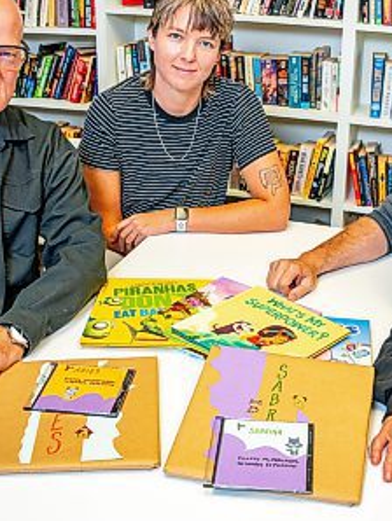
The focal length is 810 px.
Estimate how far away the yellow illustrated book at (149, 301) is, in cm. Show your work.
Edges: (80, 343), (209, 279)
Real span: about 27.8 cm
Span in the image = sqrt((209 - 80)^2 + (343 - 279)^2) = 144 px
Distance = focal length * real span / span in the image = 810 * 27.8 / 144 = 156.4 cm
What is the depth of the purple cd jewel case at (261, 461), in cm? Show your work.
Edges: (213, 458), (313, 458)
Real span: about 13.8 cm
Span in the image = 313 - 213 = 100 px
Distance = focal length * real span / span in the image = 810 * 13.8 / 100 = 111.8 cm
